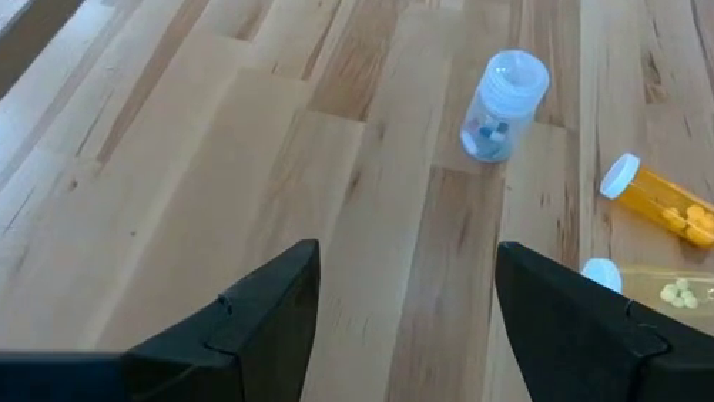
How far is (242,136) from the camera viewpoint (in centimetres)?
27.4

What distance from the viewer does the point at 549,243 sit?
0.249 meters

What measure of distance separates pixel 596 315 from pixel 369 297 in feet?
0.563

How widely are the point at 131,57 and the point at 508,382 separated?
293mm

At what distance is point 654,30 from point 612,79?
0.227 ft

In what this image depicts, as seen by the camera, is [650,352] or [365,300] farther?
[365,300]

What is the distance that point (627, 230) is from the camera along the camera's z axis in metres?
0.254

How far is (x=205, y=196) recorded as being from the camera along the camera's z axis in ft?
0.840

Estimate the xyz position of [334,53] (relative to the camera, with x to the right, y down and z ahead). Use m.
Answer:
(-0.015, -0.099, 0.307)

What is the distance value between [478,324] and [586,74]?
192 mm

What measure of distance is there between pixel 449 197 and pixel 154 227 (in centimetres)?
16.0

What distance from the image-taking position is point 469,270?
241 mm

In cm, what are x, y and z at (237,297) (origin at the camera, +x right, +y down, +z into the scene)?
(-1.9, 1.6, 7.6)

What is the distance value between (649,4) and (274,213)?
32.7 centimetres

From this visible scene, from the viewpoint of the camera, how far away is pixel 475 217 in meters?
0.255

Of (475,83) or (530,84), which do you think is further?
(475,83)

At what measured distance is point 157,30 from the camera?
1.020 ft

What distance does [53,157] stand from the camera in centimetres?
26.3

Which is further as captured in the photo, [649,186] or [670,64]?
[670,64]

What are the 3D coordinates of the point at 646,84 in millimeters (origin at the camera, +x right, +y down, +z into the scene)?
(198, -80, 304)

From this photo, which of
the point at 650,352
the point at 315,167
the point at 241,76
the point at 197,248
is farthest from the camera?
the point at 241,76

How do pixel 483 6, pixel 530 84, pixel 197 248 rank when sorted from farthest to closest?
pixel 483 6 > pixel 197 248 > pixel 530 84

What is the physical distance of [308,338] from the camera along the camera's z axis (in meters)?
0.094
